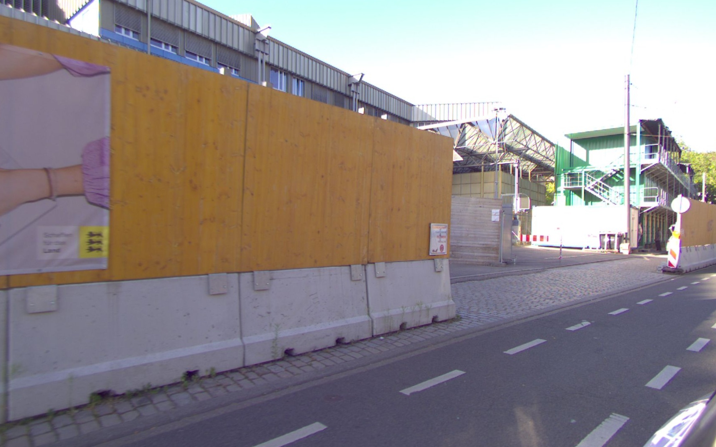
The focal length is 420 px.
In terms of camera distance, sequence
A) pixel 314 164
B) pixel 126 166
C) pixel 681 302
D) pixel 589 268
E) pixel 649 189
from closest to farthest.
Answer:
pixel 126 166 < pixel 314 164 < pixel 681 302 < pixel 589 268 < pixel 649 189

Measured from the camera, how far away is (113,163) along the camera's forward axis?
3612 millimetres

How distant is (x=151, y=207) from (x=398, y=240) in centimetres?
362

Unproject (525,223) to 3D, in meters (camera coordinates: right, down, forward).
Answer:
(13.47, -0.03, 34.37)

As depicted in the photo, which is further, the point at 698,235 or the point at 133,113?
the point at 698,235

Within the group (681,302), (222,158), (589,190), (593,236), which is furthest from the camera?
(589,190)

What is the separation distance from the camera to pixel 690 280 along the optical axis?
45.2ft

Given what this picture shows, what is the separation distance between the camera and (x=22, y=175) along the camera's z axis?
10.4 ft

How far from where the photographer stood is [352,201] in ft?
18.6

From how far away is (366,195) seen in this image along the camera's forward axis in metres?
5.87

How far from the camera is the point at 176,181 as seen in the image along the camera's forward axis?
4.01m

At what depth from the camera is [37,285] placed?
323 cm

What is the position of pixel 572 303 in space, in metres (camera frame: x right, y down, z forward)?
(4.52, 1.63, 9.10)

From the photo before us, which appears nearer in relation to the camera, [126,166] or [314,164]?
[126,166]

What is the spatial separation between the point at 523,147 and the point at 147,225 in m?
32.2

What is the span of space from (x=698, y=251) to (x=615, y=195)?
14365 mm

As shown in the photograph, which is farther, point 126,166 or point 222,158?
point 222,158

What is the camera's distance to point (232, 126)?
4.37 meters

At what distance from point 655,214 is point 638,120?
28.3ft

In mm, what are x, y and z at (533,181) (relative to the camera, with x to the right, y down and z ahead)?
(17910, -4116, 43682)

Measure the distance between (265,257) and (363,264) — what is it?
1.60 metres

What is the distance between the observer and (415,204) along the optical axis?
661cm

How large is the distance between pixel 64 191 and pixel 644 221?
35.0 meters
